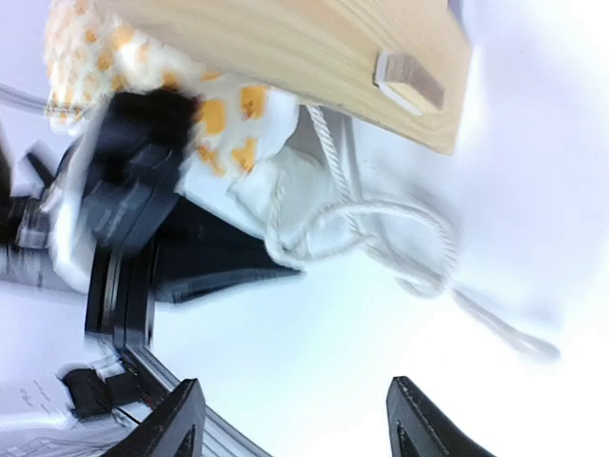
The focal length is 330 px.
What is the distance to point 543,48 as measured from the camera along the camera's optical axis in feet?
0.384

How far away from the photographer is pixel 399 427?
85mm

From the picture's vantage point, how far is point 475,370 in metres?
0.155

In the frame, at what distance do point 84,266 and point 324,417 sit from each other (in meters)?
0.205

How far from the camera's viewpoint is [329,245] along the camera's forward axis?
0.706ft

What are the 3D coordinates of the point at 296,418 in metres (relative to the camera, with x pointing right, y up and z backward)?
(-0.001, -0.163, -0.251)

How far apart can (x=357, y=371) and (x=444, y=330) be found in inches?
2.80

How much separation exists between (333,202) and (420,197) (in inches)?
2.21

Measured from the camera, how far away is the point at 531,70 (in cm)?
12.4

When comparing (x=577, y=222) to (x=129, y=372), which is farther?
(x=129, y=372)

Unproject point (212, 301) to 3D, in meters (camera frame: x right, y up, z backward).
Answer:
(-0.085, -0.072, -0.316)

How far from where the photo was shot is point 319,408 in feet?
0.763

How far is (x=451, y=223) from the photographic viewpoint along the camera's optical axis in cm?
16.3

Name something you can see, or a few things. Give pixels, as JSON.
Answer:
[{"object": "cord", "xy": [381, 228]}]

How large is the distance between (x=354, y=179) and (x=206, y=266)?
107 millimetres

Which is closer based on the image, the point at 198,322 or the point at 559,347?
the point at 559,347

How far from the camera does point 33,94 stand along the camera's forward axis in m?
0.411

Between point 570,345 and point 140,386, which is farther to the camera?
point 140,386
